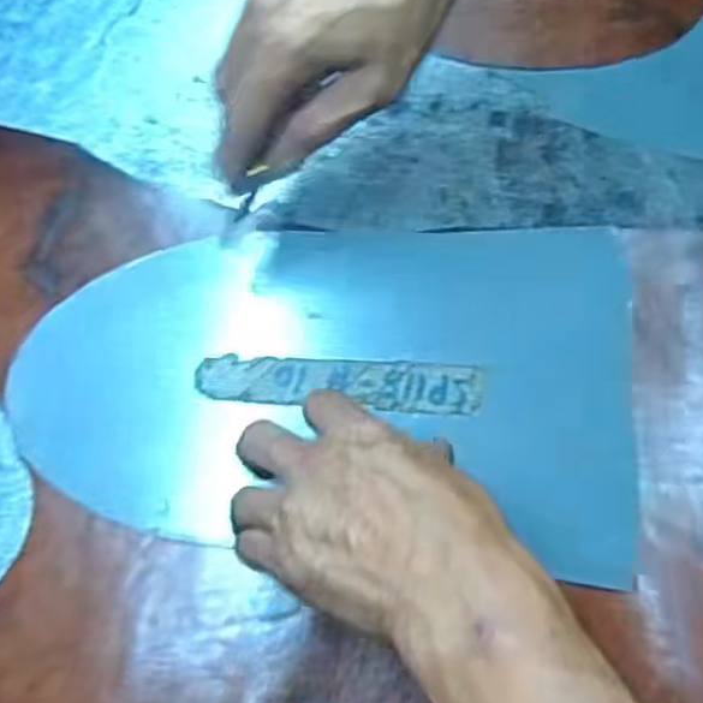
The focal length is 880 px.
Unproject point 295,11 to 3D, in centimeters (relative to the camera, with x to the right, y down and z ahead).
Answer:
(-2.3, -13.6, 33.9)

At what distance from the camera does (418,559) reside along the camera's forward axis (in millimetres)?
320

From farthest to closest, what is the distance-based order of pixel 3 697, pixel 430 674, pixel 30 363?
pixel 30 363
pixel 3 697
pixel 430 674

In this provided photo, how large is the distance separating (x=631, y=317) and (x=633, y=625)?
145 mm

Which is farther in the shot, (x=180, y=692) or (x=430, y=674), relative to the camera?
(x=180, y=692)

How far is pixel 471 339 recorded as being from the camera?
18.08 inches

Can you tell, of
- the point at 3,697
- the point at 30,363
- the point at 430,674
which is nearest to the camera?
the point at 430,674

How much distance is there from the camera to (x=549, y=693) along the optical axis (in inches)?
11.04

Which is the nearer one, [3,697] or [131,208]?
[3,697]

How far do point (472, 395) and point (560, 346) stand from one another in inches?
2.02

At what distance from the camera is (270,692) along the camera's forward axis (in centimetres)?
41.6

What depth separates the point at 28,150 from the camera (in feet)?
1.528

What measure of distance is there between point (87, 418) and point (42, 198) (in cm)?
12.4

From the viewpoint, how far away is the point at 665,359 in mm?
444

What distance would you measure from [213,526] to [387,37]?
24.3 centimetres

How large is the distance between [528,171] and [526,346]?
0.336ft

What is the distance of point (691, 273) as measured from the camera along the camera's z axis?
455 mm

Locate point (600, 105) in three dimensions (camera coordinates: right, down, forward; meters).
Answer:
(0.140, -0.140, 0.494)

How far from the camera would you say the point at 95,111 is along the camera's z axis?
49.7cm

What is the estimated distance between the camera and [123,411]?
0.454m

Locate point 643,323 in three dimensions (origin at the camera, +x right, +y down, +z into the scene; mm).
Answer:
(146, -15, 452)

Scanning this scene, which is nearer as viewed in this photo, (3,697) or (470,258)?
(3,697)

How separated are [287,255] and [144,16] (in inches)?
7.19
